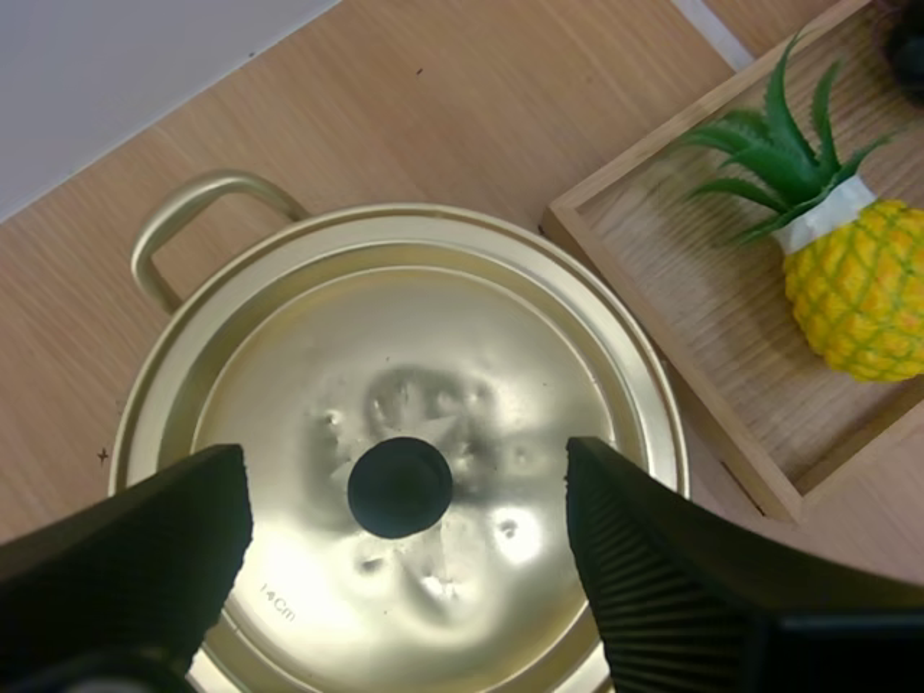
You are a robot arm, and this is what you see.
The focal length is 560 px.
1. Determine whether the black knob seen at column 400, row 487 is wider than 0.01 metres. Yes or no?
yes
2. From the black knob seen at column 400, row 487, how far is the gold lid seen at column 477, row 363?
approximately 0.048 metres
